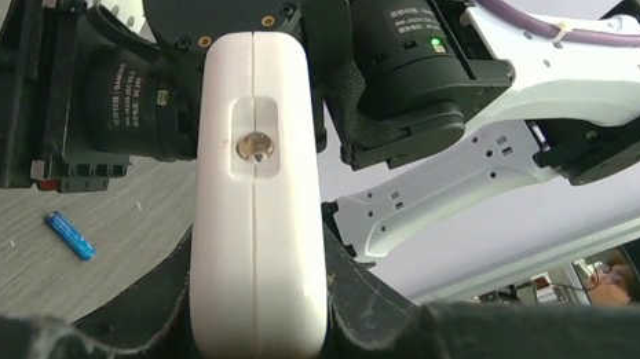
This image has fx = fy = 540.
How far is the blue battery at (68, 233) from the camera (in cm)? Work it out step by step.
True span ~ 4.2 cm
Edge pixels: (49, 214), (91, 256)
Span in pixels = sqrt((91 - 49)**2 + (256 - 214)**2) = 59 px
Distance = focal length * true span / span in pixels = 540 * 4.2 / 59 = 38.4 cm
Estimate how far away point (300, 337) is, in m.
0.07
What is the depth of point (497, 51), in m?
0.27
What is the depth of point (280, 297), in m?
0.07
